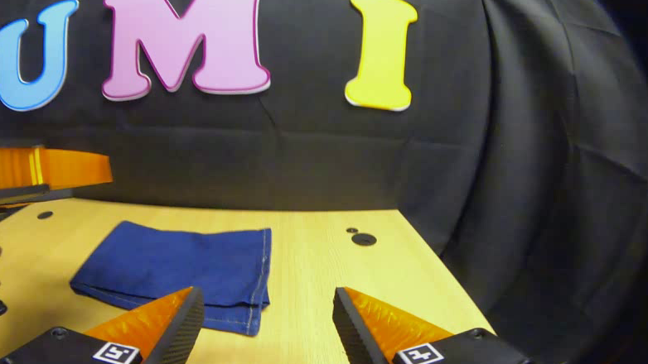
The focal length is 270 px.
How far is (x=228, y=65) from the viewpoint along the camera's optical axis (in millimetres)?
434

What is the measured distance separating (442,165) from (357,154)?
247 millimetres

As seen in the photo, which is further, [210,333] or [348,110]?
[348,110]

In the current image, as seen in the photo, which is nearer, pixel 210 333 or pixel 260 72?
pixel 210 333

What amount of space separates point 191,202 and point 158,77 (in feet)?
1.121

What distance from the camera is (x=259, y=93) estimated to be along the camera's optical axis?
1.567 feet

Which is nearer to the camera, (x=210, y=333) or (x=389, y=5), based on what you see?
(x=210, y=333)

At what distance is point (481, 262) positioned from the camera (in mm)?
630

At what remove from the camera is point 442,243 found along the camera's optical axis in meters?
0.762

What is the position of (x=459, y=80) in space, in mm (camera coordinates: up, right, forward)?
(280, 362, 568)

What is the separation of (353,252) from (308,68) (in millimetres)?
417

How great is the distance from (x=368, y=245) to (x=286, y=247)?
0.167 m

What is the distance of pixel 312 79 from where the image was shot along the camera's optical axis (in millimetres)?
489

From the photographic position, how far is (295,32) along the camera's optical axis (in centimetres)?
44.1

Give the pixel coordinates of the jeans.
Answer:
(179, 270)

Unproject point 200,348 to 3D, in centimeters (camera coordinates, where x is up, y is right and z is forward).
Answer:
(-24.0, -13.7, 24.1)

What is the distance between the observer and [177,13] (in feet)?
1.175

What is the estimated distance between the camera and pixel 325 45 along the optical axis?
0.464 metres
